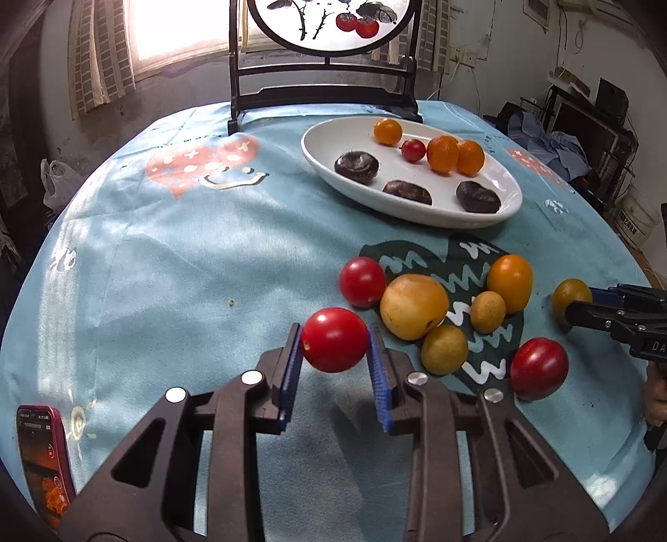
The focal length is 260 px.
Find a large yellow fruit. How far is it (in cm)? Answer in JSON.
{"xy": [414, 306], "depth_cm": 12.7}
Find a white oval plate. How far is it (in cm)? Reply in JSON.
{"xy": [417, 210], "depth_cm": 17.5}
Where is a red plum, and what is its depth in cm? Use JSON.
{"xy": [539, 368], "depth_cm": 9.8}
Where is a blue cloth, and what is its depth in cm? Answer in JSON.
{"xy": [166, 271], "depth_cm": 16.1}
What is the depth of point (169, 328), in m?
0.13
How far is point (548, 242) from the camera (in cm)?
21.8
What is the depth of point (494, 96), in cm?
97.9
